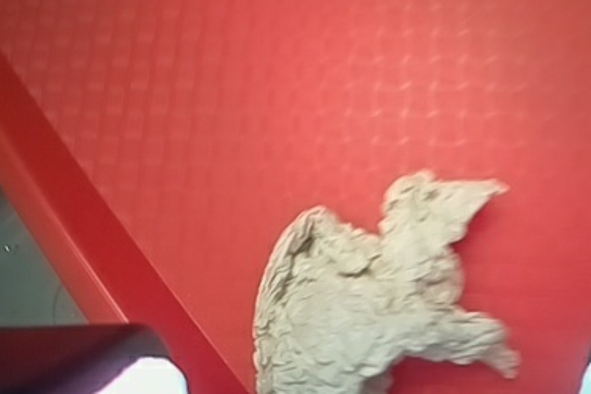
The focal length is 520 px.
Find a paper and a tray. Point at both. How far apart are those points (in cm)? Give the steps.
Paper: pixel (353, 301), depth ≈ 12.6 cm
Tray: pixel (522, 10), depth ≈ 16.1 cm
Offset across the image ≈ 9.7 cm
Depth offset = 16.1 - 12.6 = 3.5 cm
Total distance = √(offset across the image² + depth offset²) = √(9.7² + 3.5²) = 10.3 cm
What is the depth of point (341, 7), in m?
0.17
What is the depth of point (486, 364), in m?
0.14
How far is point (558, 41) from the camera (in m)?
0.16
